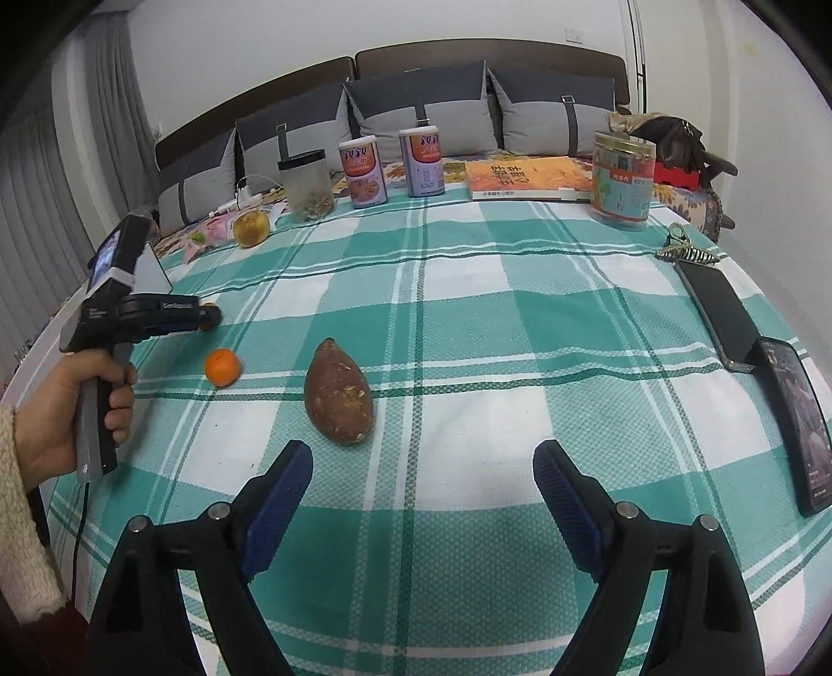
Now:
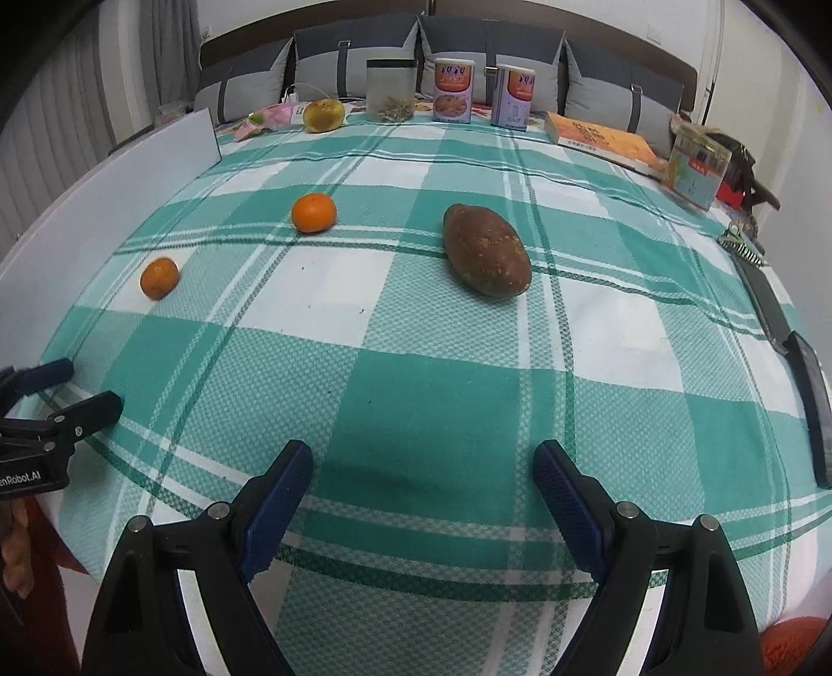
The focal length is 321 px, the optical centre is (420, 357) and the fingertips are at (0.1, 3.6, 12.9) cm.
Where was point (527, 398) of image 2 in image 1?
[363, 539]
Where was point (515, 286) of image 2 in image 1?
[350, 437]
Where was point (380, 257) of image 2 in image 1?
[269, 407]
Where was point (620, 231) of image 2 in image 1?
[518, 302]
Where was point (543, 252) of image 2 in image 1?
[414, 368]
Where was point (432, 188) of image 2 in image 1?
[326, 310]
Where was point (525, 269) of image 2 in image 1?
[356, 419]
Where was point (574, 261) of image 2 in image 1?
[447, 368]
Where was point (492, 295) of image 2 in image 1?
[341, 443]
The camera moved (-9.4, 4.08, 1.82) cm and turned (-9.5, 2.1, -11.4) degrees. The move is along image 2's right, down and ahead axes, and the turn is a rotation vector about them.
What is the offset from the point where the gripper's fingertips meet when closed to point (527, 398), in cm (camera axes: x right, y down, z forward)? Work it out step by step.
In image 1: (363, 539)
Lens distortion: too large to triangulate
Depth ≈ 13.4 cm
Right of the camera ≈ 4.7 cm
Down from the camera ≈ 1.8 cm
Offset = (right, down, depth) - fingertips = (4.7, 1.8, 13.4) - (0.1, 3.6, 12.9) = (4.6, -1.8, 0.5) cm
If I closed now, would that point be between the fingertips? maybe
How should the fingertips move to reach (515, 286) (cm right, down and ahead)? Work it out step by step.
In image 1: (350, 437)
Lens distortion: small
Corrected for the turn = (350, 437) rotated by (9.5, -2.1, 11.4) degrees = (330, 367)
Shift in x = 330 - 515 = -185 px
Pixels from centre = 330 - 420 = -90 px
Depth = (focal length × move right - pixels from centre × move ahead) / shift = (321 × (-9.4) - (-90) × 1.82) / (-185) = (-3017.4 - (-163.8)) / (-185) = -2853.6 / (-185) = 15.4 cm
Right of the camera ≈ 4.8 cm
Down from the camera ≈ -3.6 cm
Offset = (right, down, depth) - fingertips = (4.8, -3.6, 15.4) - (0.1, 3.6, 12.9) = (4.7, -7.2, 2.5) cm
If I closed now, would that point be between the fingertips? no
